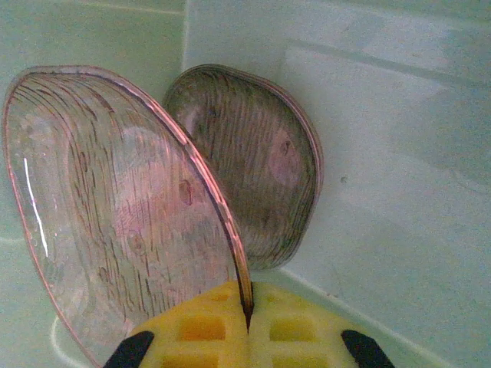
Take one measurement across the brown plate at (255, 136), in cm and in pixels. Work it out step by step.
Real size ≈ 12.7 cm
Opposite edges: (211, 65), (302, 236)
Size in the image = √((302 − 211)² + (236 − 65)²) = 194 px
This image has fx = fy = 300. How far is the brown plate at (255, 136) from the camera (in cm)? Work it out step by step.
Depth = focal length × real size / size in the image = 300 × 12.7 / 194 = 19.6 cm
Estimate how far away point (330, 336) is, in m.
0.061
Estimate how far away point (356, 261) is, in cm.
21.6
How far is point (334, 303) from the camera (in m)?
0.236
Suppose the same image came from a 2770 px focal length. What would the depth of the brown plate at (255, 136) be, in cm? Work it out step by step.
Depth = focal length × real size / size in the image = 2770 × 12.7 / 194 = 181.3 cm
